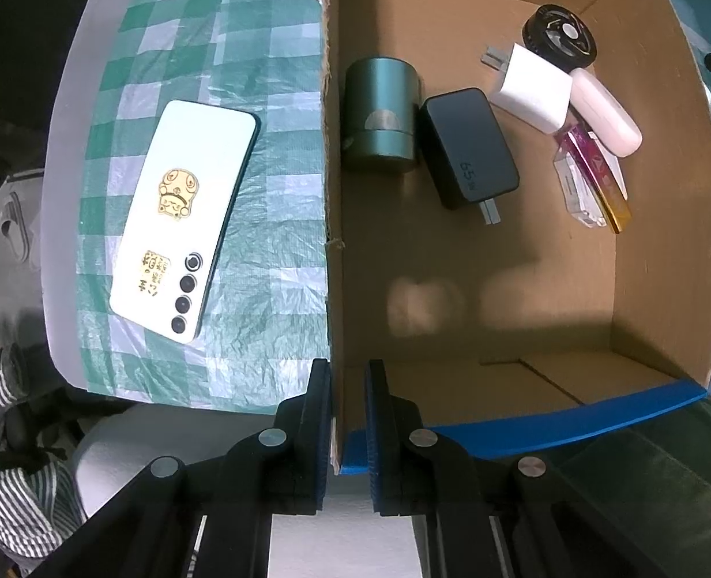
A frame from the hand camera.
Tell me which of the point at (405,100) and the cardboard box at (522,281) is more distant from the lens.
cardboard box at (522,281)
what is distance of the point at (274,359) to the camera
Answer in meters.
0.225
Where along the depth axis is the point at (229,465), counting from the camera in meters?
0.068
